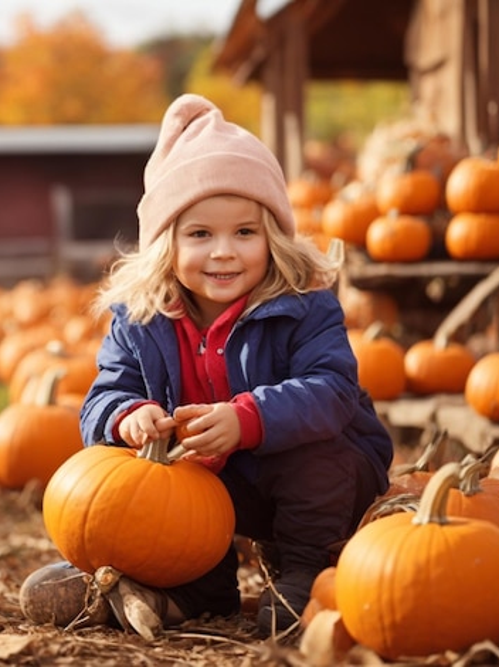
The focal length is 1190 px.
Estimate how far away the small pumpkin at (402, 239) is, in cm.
642.2
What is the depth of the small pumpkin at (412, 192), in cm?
660.5
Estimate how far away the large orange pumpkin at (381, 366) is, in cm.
573.8
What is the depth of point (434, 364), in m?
5.879
